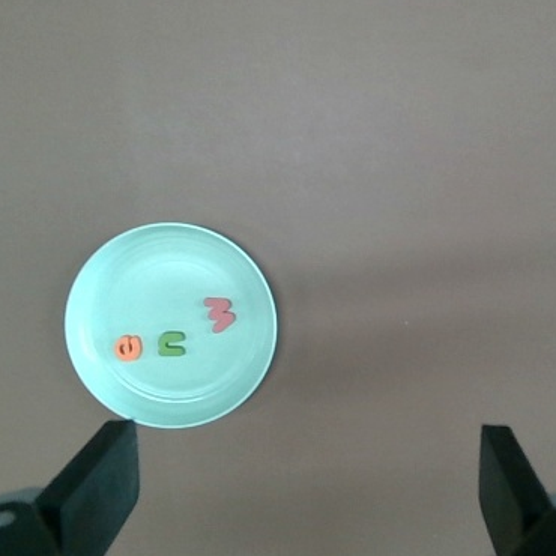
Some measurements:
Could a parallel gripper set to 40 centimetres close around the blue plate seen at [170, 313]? yes
